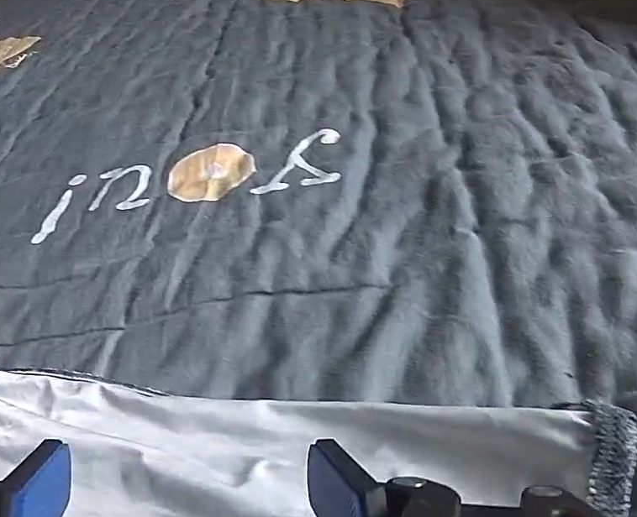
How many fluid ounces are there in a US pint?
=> 16 fluid ounces
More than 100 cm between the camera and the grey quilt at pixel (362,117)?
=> no
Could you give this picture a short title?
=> Gripper above rumpled bedding
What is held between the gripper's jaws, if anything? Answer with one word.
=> Nothing
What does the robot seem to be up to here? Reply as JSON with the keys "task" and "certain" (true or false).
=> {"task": "handling or folding fabric", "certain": false}
